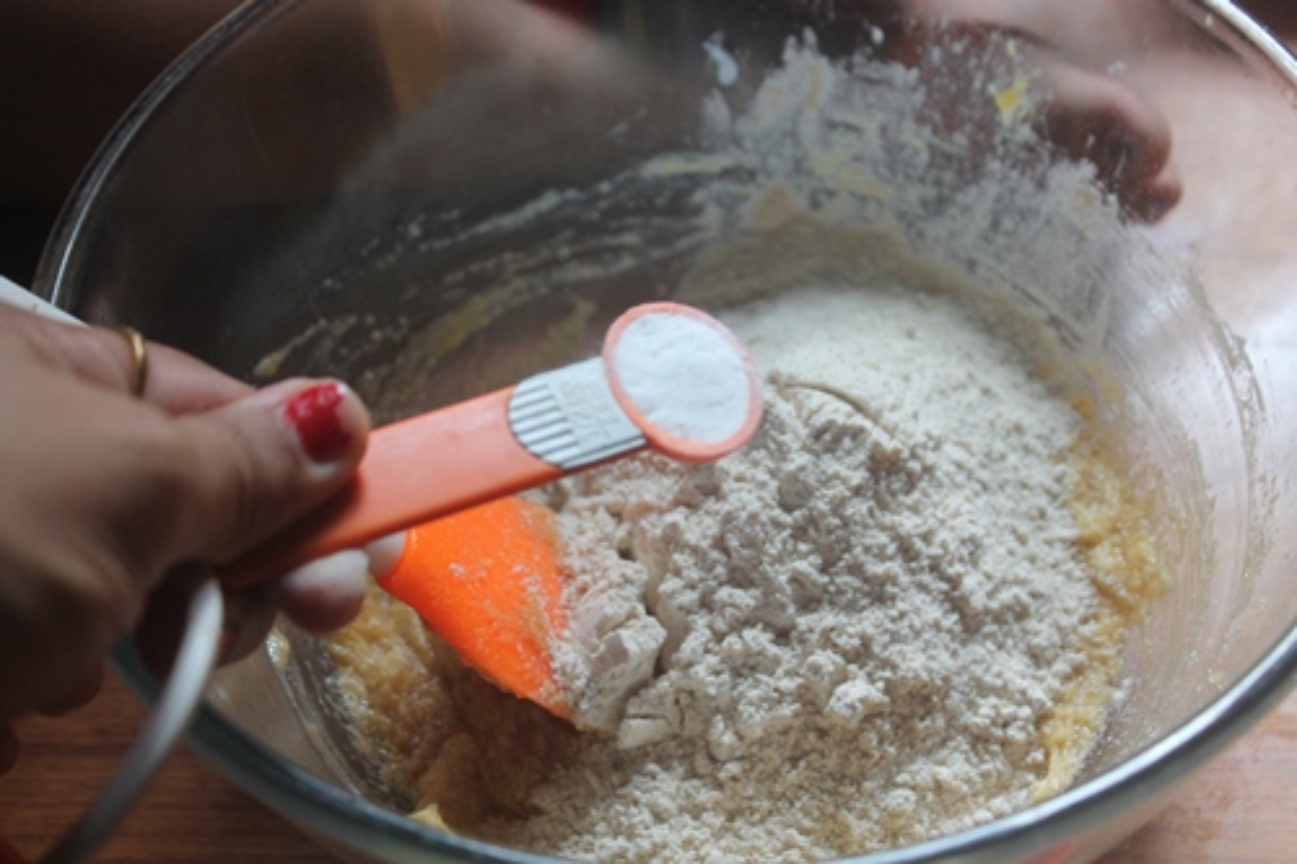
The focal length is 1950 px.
Find the true width of the white powder in spoon.
A) 0.249 m B) 0.120 m C) 0.028 m D) 0.058 m
Answer: C) 0.028 m
How far does the camera sit from the orange utensil at [507, 455]?
A) 0.157 m B) 0.337 m
Answer: B) 0.337 m
